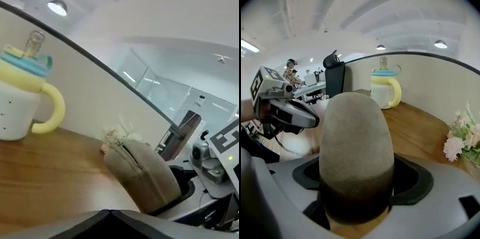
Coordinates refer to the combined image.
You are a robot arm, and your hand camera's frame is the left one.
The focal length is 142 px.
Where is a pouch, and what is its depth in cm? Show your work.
Pixel: (142, 172)
Edge pixels: (122, 184), (159, 154)
Apparent size = √((159 - 122)² + (184 - 154)²) = 48 px
Actual size ≈ 5.2 cm
Distance = focal length × actual size / apparent size = 142 × 5.2 / 48 = 15.4 cm
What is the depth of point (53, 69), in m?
0.39
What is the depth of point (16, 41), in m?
0.29
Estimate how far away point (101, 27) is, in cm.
308.8
